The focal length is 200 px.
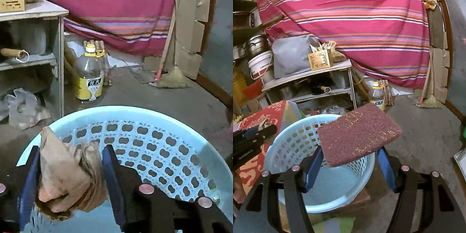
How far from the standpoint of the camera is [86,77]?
3.286ft

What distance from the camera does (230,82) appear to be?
135.6cm

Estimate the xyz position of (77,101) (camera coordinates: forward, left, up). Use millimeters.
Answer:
(1079, 214, 81)

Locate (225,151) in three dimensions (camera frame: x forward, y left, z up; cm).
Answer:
(102.6, -64.1, -20.7)

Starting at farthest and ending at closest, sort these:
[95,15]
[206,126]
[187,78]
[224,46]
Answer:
[187,78] > [224,46] > [206,126] > [95,15]

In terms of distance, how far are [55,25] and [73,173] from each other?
0.65 metres

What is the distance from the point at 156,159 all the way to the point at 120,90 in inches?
39.90

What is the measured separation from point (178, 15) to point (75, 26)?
0.84 m

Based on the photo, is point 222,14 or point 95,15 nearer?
point 95,15

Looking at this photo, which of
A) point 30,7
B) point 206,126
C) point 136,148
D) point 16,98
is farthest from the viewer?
point 206,126

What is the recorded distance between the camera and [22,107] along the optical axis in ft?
2.66

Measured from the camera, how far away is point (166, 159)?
0.987 feet

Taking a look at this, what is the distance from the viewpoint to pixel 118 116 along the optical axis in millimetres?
279

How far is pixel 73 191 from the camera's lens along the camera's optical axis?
0.327 feet

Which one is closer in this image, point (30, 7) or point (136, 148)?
point (136, 148)

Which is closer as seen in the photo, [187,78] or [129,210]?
[129,210]

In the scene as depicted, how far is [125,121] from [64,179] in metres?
0.19

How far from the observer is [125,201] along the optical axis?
0.251ft

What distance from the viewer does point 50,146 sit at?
0.11m

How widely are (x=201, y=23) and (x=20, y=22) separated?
4.289ft

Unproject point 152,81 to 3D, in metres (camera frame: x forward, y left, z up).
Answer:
(1.436, -0.269, 0.247)

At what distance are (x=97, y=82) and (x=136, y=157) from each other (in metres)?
0.77

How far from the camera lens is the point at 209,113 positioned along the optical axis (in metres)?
1.28
